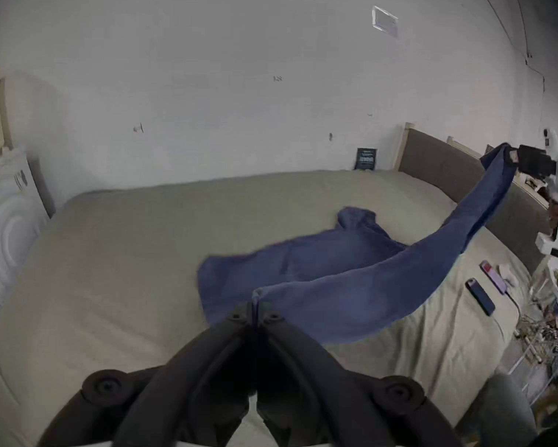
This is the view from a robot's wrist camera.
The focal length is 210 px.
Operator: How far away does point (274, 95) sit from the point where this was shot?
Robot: 859 mm
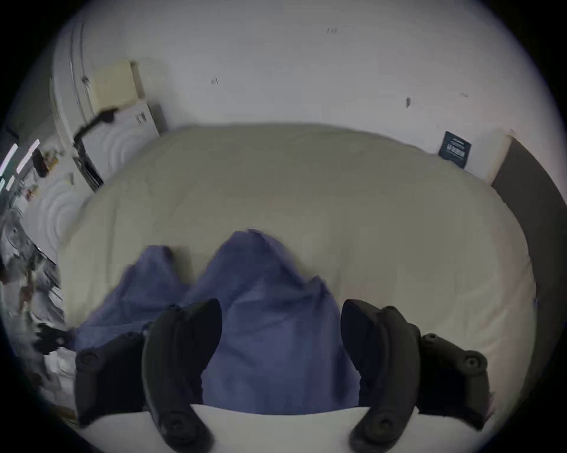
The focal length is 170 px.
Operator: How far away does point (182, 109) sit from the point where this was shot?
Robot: 847 mm
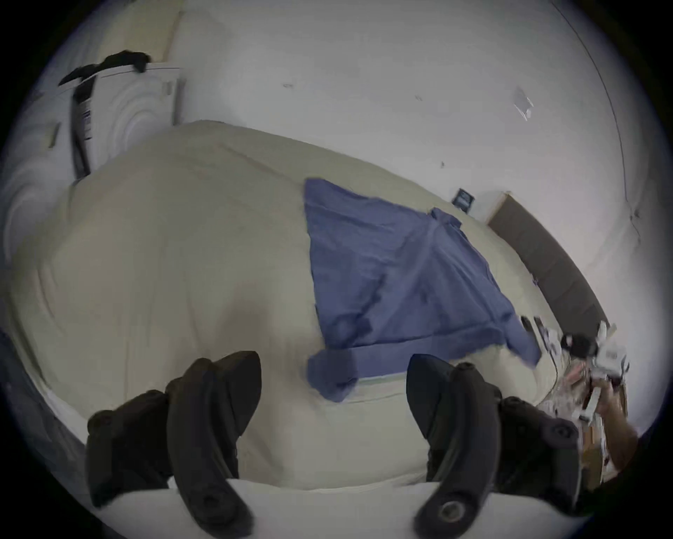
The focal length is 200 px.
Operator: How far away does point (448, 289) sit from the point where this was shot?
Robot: 367 mm
